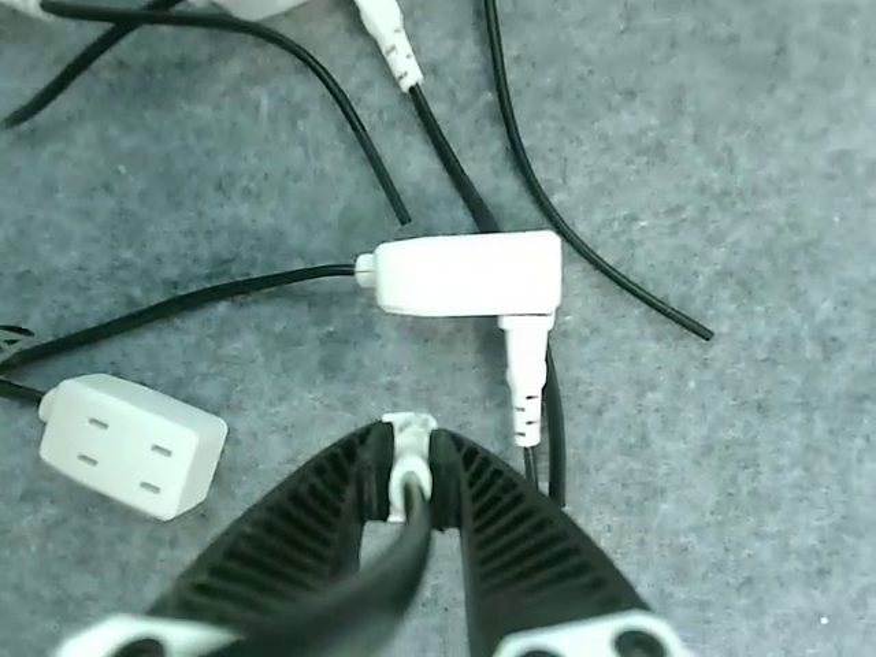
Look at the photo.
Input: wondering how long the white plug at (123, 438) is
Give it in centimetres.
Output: 5.8cm
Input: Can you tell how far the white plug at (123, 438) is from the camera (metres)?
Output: 0.180m
